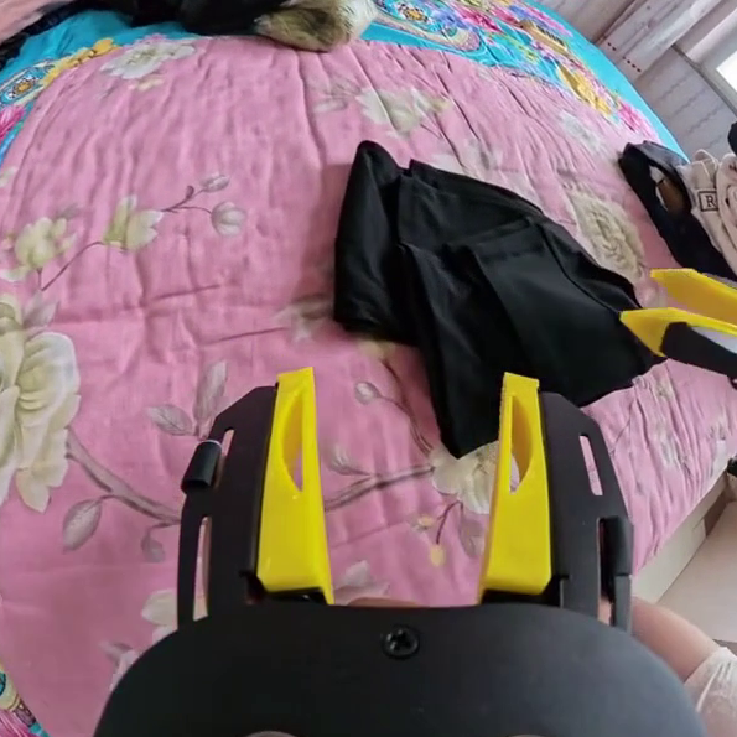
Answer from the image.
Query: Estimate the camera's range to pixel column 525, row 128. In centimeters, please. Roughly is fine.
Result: 48 cm
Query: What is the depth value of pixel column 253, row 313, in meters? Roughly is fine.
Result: 0.27 m
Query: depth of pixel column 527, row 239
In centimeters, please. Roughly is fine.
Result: 35 cm
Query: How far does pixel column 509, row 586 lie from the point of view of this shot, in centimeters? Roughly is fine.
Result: 6 cm
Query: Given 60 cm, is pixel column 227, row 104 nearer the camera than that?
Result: yes
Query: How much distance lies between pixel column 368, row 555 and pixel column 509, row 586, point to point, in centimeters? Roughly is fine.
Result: 20 cm
